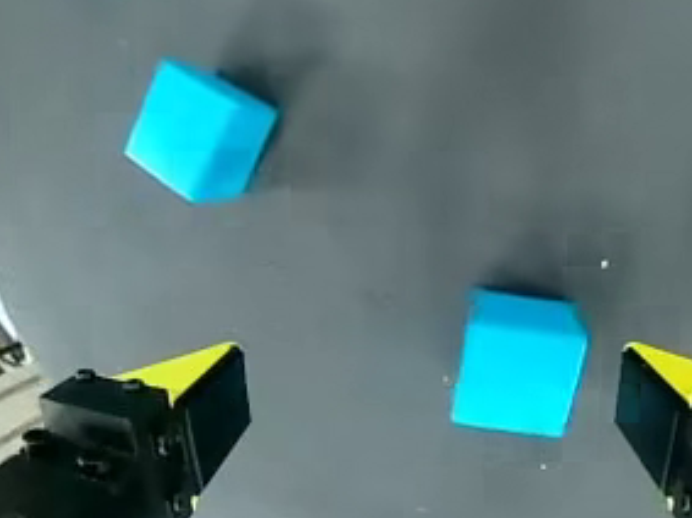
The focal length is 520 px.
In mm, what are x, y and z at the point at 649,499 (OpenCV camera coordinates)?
(99, 90, 145)

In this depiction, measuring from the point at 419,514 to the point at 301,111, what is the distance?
144 mm

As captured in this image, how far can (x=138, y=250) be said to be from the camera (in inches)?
7.19

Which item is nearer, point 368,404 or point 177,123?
point 177,123

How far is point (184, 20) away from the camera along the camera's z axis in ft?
0.52

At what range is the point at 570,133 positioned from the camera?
0.13 metres

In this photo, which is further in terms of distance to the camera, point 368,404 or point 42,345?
point 42,345

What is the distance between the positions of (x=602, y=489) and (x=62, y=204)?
0.23 m

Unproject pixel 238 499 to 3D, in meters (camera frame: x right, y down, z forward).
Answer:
(-0.048, 0.100, 0.195)

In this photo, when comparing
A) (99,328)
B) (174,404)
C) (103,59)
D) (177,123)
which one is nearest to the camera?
(174,404)

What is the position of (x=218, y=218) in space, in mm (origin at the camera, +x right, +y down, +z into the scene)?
(-42, -12, 168)

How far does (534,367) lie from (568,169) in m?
0.06

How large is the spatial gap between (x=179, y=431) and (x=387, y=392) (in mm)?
87

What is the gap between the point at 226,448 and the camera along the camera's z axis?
0.355 feet

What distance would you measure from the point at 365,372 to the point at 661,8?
0.468ft

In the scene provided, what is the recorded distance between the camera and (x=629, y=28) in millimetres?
117

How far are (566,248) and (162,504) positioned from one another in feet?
0.39

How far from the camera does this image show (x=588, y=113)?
0.13 m

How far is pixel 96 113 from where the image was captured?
179mm

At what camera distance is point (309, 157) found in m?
0.15

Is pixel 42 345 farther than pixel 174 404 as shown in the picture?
Yes

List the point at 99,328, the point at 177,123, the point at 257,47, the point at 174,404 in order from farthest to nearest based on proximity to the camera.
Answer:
1. the point at 99,328
2. the point at 257,47
3. the point at 177,123
4. the point at 174,404

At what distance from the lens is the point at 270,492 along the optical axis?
189mm
